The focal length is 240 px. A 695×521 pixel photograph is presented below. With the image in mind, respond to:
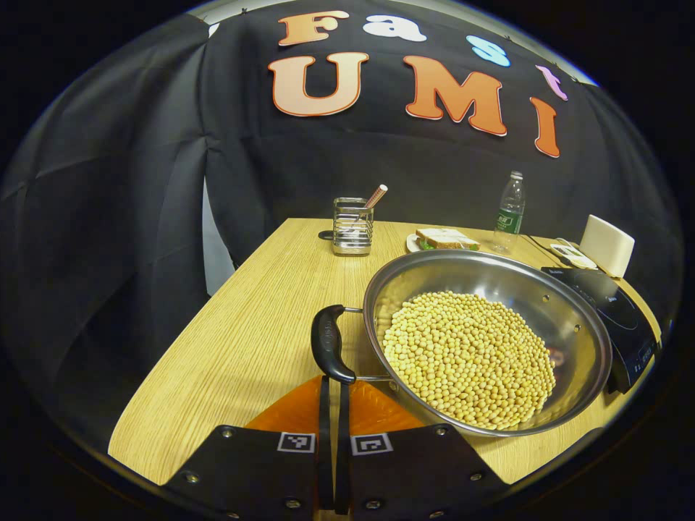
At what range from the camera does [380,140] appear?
60.0cm

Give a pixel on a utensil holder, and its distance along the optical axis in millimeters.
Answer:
[352,225], 423 millimeters

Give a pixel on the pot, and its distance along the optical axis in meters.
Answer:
[486,339], 0.213 meters

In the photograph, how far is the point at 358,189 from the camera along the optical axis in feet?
2.272

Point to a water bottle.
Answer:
(508, 202)

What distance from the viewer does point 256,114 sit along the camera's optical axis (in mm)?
585

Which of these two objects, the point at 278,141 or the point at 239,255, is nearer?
the point at 278,141

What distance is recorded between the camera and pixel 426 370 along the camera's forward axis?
182mm

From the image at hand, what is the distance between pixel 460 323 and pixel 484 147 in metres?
0.676

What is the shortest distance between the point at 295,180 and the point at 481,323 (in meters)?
0.689

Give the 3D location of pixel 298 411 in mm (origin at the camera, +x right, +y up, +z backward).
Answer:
(-23, -87, -92)

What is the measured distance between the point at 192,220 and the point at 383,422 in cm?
73.4

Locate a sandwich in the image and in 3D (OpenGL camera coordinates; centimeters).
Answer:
(445, 238), at (19.4, 4.9, -42.6)

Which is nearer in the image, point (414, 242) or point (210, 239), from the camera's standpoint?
point (414, 242)

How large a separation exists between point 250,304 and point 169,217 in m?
0.483

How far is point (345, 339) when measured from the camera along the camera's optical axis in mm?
238

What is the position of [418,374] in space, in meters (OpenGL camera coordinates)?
(0.065, -0.116, -0.178)

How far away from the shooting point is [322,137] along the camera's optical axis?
61.6cm

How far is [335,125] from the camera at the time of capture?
0.589 m

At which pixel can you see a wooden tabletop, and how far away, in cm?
(258, 318), 25.3 cm

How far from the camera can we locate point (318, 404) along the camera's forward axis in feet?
0.327

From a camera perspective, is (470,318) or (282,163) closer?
(470,318)
